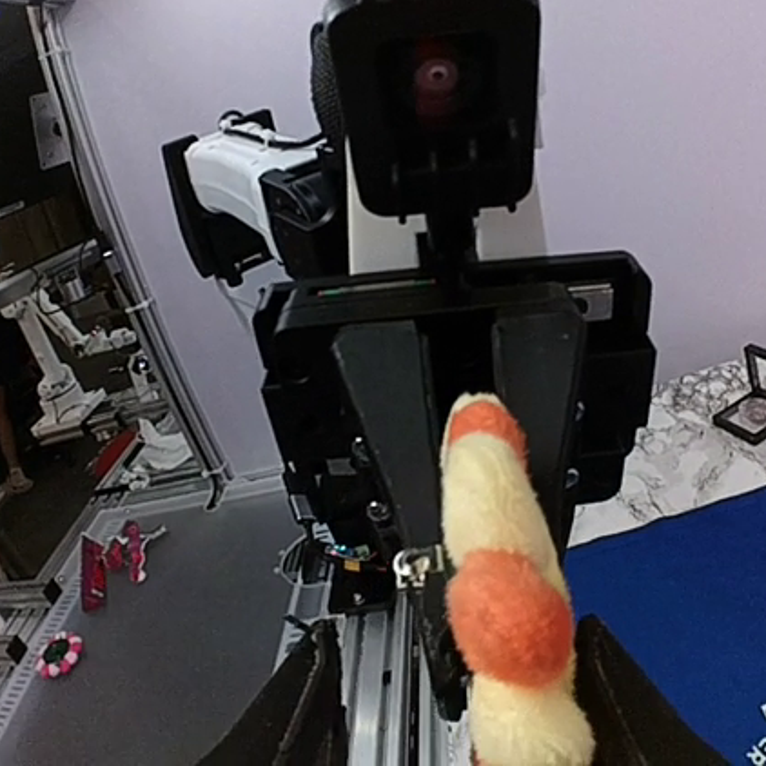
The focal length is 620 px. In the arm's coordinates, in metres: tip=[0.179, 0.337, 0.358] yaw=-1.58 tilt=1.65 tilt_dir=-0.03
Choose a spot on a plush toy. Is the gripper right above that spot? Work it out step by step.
Plush toy: pixel (510, 616)
Going straight down, the gripper lands at: (453, 647)
Gap right in the picture ≈ 0.014 m
Gap up in the picture ≈ -0.028 m (as if seen from straight overhead; perspective puts the point's pixel above the landing spot)
Picture right, in the arm's axes = (cos(yaw), sin(yaw)) = (cos(-1.58), sin(-1.58)) = (-0.009, -1.000)
Picture up, in the arm's axes = (-sin(yaw), cos(yaw)) = (1.000, -0.009)
Move = gap right × picture right + gap up × picture up = 0.014 × (-0.009, -1.000) + (-0.028) × (1.000, -0.009) = (-0.028, -0.014) m
New position = tip + move = (0.179, 0.337) + (-0.028, -0.014) = (0.151, 0.323) m
Distance to move = √((-0.028)² + (-0.014)²) = 0.031 m
Lined up (within 0.02 m)? 0.031 ≥ 0.02, so no
